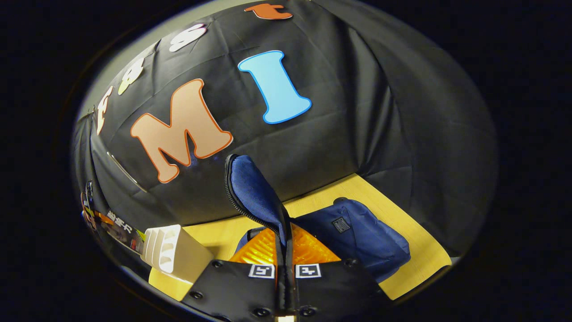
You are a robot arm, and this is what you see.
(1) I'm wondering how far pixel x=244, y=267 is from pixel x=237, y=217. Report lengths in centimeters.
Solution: Estimated: 63.2cm.
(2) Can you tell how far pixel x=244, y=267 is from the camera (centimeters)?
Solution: Pixel x=244, y=267 sits about 6.4cm away.
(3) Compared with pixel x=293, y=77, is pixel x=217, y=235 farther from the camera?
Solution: yep
